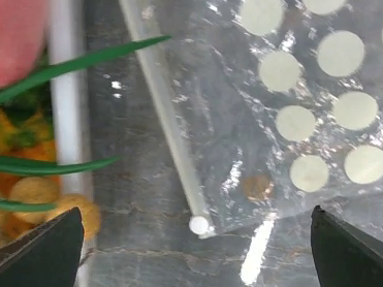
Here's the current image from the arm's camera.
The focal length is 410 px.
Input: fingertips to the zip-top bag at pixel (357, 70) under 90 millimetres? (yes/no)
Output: No
